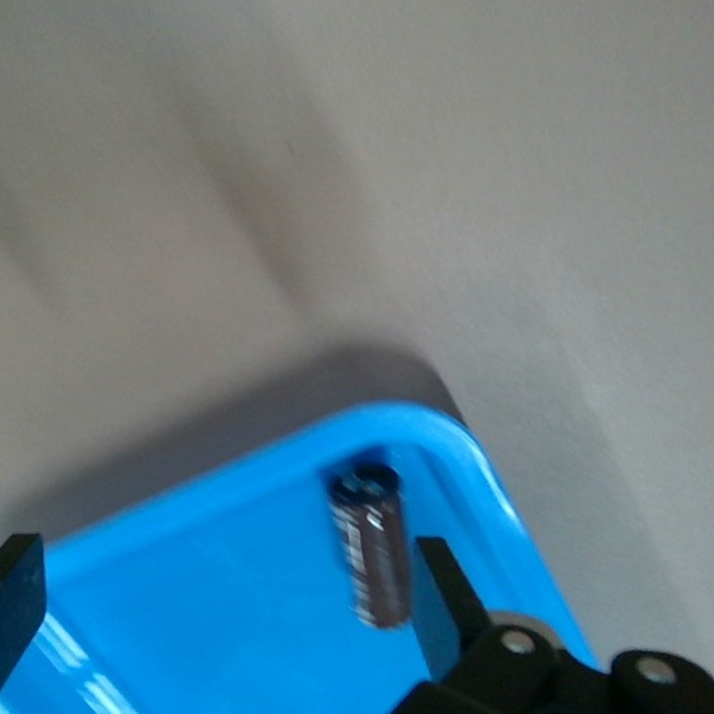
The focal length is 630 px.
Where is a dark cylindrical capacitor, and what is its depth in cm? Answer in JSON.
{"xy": [373, 545], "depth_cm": 24.0}
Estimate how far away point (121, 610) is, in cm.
29.8
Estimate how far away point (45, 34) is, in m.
0.21
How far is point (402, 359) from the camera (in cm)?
24.1
